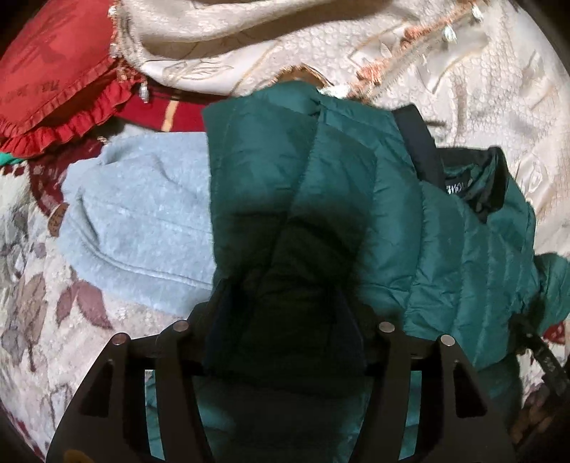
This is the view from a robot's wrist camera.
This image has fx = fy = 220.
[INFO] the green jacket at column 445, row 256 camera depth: 0.119 m
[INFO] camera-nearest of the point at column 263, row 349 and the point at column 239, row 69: the point at column 263, row 349
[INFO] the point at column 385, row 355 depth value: 0.060 m
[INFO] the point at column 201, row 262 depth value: 0.160 m
